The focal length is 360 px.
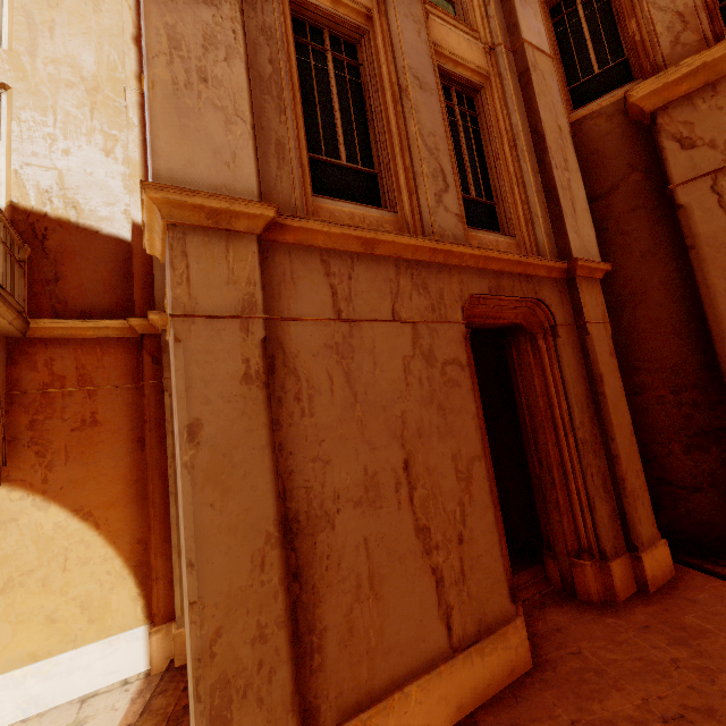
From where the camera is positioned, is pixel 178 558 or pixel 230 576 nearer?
pixel 230 576

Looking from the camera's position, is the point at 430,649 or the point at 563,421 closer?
the point at 430,649

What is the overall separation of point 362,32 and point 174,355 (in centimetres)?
510

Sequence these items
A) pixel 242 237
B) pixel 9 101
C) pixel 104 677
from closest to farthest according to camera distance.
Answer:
pixel 242 237 < pixel 104 677 < pixel 9 101

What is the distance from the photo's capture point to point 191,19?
3088 millimetres

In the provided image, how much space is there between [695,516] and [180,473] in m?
7.55

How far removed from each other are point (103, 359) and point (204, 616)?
13.9ft

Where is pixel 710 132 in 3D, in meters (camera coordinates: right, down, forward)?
(5.40, -3.58, 5.64)

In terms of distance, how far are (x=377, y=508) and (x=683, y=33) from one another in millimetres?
8960

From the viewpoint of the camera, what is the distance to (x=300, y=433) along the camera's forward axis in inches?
121

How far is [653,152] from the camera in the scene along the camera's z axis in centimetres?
632

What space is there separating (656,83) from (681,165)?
1.39 meters

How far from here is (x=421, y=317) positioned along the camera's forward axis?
400cm

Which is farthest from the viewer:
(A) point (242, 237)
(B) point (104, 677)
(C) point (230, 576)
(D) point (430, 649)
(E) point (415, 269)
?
(B) point (104, 677)

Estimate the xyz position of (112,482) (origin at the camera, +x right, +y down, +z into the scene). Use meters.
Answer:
(-3.42, 1.64, 4.96)

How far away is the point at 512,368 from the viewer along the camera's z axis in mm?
5668

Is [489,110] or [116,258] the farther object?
[489,110]

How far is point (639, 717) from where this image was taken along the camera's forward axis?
3.03 meters

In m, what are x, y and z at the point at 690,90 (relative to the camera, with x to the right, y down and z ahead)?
(5.18, -4.32, 5.75)

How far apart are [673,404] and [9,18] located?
39.6ft

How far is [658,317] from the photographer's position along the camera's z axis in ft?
20.3

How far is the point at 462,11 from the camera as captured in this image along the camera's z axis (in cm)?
628

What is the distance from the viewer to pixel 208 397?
2627 millimetres
